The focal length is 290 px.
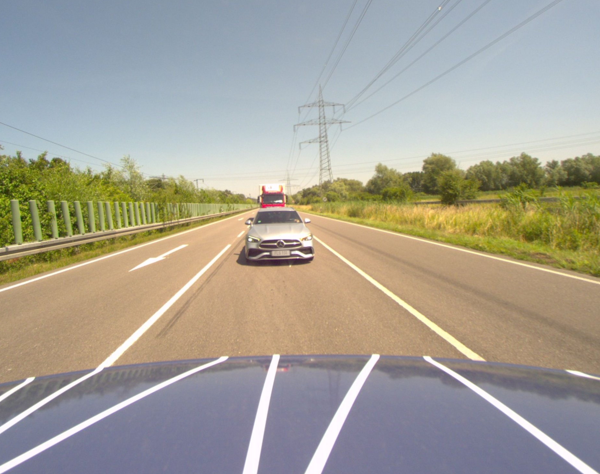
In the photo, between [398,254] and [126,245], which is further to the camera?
[126,245]

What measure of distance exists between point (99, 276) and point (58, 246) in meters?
2.56

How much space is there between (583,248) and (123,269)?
12637mm

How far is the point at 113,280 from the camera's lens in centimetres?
680

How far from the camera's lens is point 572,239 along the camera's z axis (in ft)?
28.1

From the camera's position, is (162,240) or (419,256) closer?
(419,256)

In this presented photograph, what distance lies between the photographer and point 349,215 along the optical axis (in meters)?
30.9

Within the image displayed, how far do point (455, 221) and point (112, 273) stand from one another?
1453cm

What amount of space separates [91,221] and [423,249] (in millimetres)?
12168

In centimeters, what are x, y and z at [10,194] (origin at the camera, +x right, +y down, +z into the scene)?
(-1097, -159, 1014)

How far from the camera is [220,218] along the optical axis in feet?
113

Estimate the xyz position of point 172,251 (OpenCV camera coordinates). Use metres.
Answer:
(-4.98, 0.53, 11.09)

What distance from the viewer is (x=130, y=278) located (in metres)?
6.95

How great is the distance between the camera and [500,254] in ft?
28.3

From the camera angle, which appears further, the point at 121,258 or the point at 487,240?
the point at 487,240

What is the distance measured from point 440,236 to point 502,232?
1.97 metres

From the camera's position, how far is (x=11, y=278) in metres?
6.99

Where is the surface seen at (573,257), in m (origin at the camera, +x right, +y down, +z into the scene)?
(7.04, 0.47, 8.34)

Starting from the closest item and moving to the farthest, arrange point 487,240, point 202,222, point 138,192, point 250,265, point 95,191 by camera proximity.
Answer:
point 250,265, point 487,240, point 95,191, point 138,192, point 202,222

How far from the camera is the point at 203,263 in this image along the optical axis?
28.1 feet

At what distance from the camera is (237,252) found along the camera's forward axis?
10485mm

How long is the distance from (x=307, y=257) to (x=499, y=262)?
16.6 feet

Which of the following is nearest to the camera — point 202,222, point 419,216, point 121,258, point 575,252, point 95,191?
point 575,252
